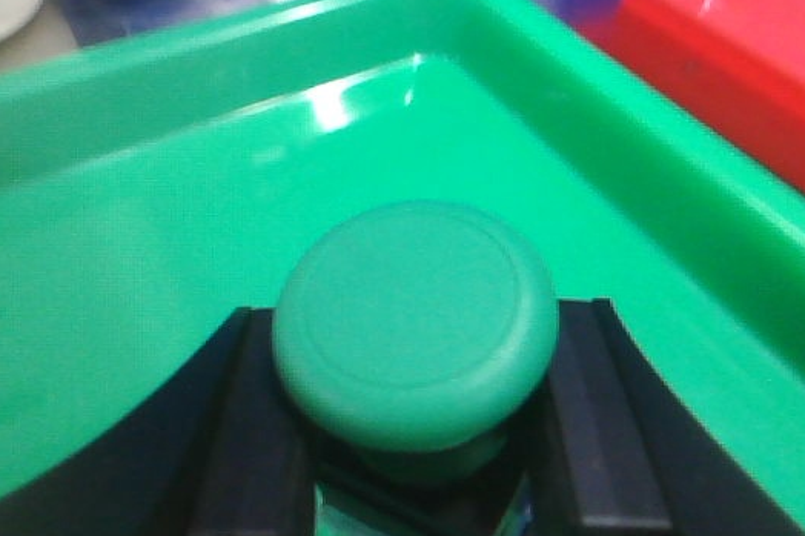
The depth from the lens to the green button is 0.095 metres.
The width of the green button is 0.036 metres.
